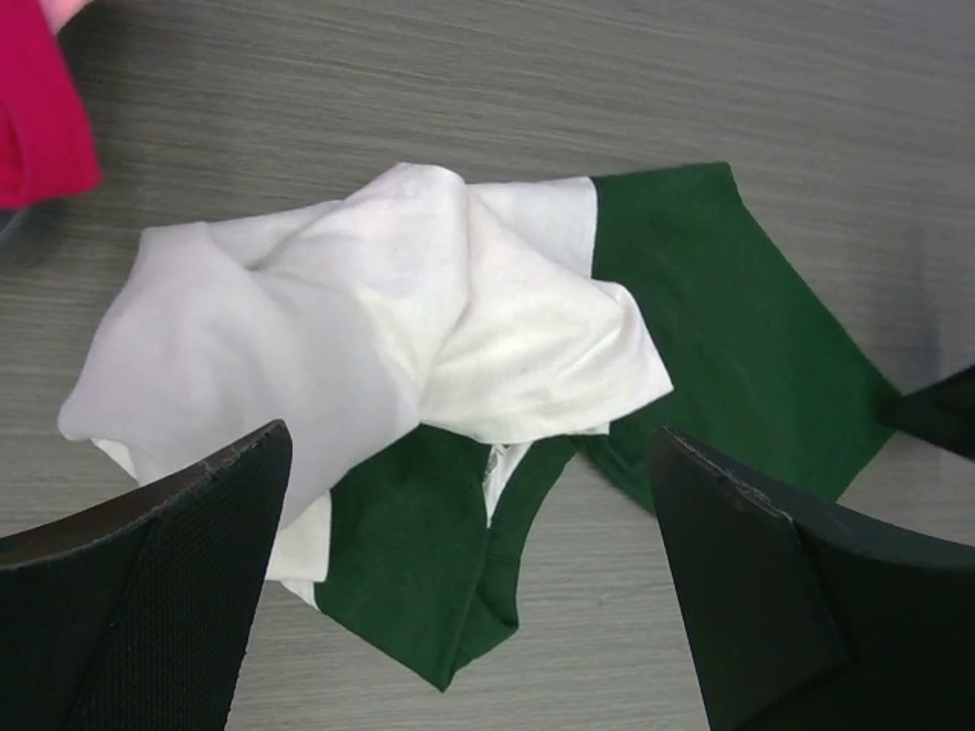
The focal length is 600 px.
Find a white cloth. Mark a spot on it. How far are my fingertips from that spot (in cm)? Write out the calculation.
Where the fingertips would meet: pixel (475, 442), depth ~ 14.9 cm
White cloth: pixel (428, 297), depth ~ 28.0 cm
Ahead = object depth - fingertip depth = 28.0 - 14.9 = 13.1 cm
Right of the fingertips ~ -2.5 cm
Down from the fingertips ~ -5.1 cm
Distance = sqrt(ahead**2 + right**2 + down**2) = sqrt(13.1**2 + (-2.5)**2 + (-5.1)**2) = 14.3 cm
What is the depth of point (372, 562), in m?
0.30
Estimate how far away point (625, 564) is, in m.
0.35
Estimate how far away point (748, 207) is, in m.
0.40
